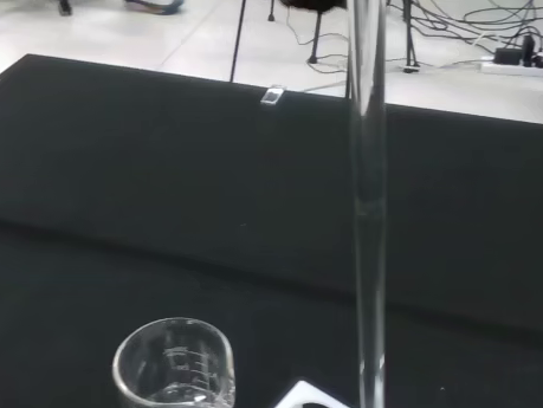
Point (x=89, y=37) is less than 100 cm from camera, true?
nope

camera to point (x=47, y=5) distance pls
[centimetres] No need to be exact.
It's roughly 289 cm from the lens.

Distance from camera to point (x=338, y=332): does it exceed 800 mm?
nope

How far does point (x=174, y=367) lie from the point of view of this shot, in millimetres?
Roughly 450 mm.

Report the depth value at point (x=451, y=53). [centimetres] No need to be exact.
Roughly 269 cm.

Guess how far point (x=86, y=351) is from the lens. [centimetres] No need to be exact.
Its depth is about 54 cm.

